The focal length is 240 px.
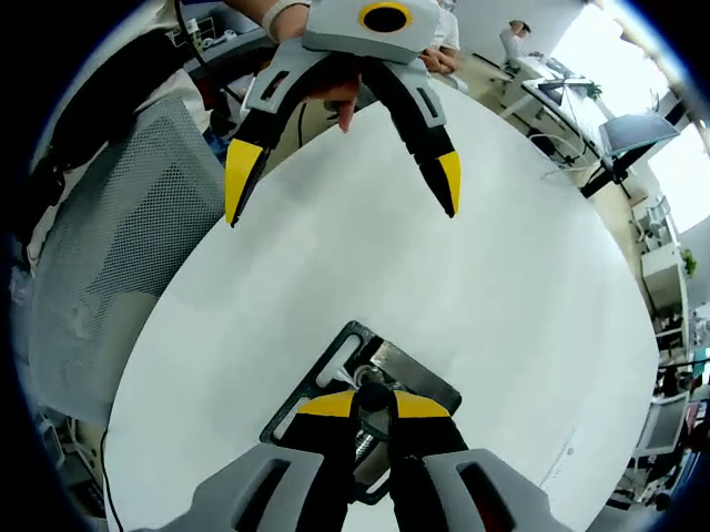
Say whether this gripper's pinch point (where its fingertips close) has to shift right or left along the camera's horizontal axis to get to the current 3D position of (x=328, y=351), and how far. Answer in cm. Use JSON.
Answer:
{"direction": "left", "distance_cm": 3.7}

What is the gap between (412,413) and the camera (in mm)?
84

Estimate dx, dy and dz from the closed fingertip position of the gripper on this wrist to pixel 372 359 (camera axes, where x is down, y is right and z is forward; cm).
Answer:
(-0.6, 0.0, 3.5)

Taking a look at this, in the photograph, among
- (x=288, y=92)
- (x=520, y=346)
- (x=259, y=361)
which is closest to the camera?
(x=288, y=92)

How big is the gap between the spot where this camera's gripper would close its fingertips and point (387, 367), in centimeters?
3.7

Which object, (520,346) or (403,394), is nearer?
(403,394)

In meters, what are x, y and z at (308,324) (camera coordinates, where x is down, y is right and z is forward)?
(0.039, -0.052, 0.205)

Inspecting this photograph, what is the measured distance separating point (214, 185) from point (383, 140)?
0.728ft

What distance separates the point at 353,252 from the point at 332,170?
108mm

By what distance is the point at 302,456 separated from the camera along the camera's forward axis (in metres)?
0.050

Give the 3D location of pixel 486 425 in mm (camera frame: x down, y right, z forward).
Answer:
(157, 130, 197)

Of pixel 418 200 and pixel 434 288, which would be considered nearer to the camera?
pixel 434 288

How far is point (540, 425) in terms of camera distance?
201mm

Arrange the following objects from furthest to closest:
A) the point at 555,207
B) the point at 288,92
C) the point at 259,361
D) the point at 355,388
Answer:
the point at 555,207
the point at 259,361
the point at 355,388
the point at 288,92

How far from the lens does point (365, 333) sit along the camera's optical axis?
205 millimetres

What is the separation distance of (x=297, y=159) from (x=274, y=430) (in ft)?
0.973

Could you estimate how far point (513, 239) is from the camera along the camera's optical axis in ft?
0.860

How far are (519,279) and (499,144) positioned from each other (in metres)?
0.259

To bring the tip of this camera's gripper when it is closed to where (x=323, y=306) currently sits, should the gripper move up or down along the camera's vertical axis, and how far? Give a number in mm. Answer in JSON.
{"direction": "up", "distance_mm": 39}

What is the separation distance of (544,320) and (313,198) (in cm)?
31.9

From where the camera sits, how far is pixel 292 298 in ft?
0.685

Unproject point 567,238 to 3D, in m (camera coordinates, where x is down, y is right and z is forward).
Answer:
(-0.072, 0.340, 0.286)

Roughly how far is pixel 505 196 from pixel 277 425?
1.284ft

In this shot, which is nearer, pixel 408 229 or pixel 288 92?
pixel 288 92

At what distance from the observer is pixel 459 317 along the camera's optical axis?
225mm

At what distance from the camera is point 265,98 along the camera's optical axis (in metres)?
0.100

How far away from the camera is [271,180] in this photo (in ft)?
0.787
